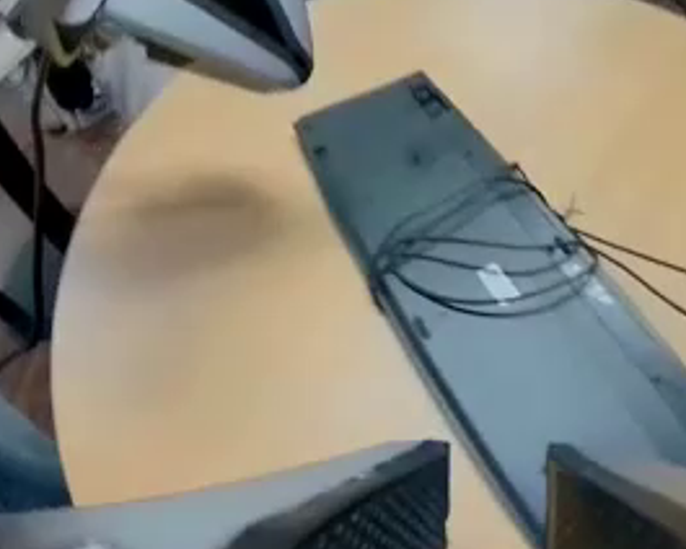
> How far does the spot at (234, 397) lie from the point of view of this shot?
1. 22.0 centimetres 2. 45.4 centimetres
1
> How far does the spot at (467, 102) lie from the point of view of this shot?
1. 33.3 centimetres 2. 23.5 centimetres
1
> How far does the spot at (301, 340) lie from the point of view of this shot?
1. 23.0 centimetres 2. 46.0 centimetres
1
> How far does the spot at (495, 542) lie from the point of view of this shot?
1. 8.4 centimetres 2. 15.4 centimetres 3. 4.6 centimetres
2
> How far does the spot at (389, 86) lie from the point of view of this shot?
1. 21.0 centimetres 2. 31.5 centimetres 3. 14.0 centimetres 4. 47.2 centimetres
2
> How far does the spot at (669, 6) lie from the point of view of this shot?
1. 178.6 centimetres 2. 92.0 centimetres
1
